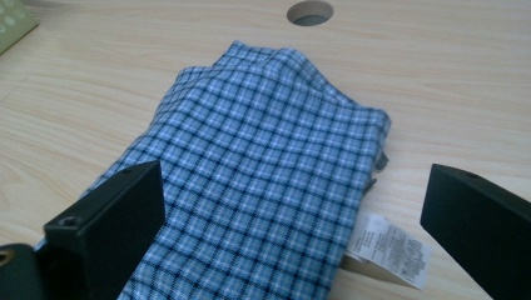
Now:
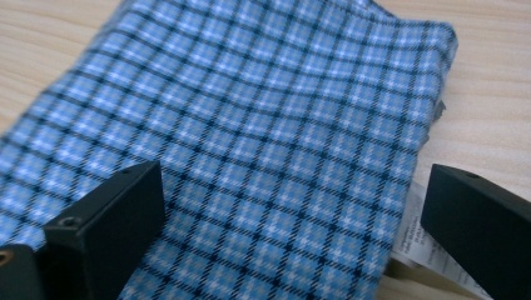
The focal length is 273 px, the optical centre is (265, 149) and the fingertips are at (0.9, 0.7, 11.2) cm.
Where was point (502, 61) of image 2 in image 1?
[427, 130]
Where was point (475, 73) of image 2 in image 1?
[409, 137]
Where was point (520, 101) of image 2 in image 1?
[436, 157]
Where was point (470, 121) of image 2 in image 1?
[405, 169]
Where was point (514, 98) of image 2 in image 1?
[433, 154]
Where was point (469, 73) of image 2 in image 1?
[405, 137]
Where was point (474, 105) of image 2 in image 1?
[407, 158]
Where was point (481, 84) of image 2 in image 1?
[412, 144]
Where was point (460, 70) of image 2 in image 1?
[400, 135]
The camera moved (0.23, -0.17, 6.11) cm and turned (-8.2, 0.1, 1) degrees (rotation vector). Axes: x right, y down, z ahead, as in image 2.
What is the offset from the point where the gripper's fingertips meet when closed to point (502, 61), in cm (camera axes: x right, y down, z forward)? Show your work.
Match in image 1: (427, 130)
Lens distortion: small
Corrected for the turn = (427, 130) rotated by (8.2, -0.1, -1) degrees = (429, 87)
Shift in x = 429 - 502 = -73 px
Pixels from centre = 429 - 265 = 164 px
Depth = (focal length * move right - pixels from centre * move ahead) / shift = (273 * 0.23 - 164 * 6.11) / (-73) = (62.79 - 1002.04) / (-73) = -939.25 / (-73) = 12.9 cm
Right of the camera: about 11.4 cm
Down from the camera: about -4.2 cm
Offset = (right, down, depth) - fingertips = (11.4, -4.2, 12.9) - (0.9, 0.7, 11.2) = (10.5, -4.9, 1.7) cm
Between the fingers? no
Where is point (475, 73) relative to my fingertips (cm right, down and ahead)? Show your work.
Match in image 1: (409, 137)
Lens distortion: small
Corrected for the turn = (409, 137) rotated by (8.2, -0.1, -1) degrees = (410, 95)
Shift in x = 410 - 475 = -65 px
Pixels from centre = 410 - 265 = 145 px
Depth = (focal length * move right - pixels from centre * move ahead) / shift = (273 * 0.23 - 145 * 6.11) / (-65) = (62.79 - 885.95) / (-65) = -823.16 / (-65) = 12.7 cm
Right of the camera = (x - centre x) * depth / focal length = (475 - 265) * 12.7 / 273 = 9.8 cm
Down from the camera = (y - centre y) * depth / focal length = (73 - 149) * 12.7 / 273 = -3.5 cm
Offset = (right, down, depth) - fingertips = (9.8, -3.5, 12.7) - (0.9, 0.7, 11.2) = (8.9, -4.2, 1.5) cm
Between the fingers? no
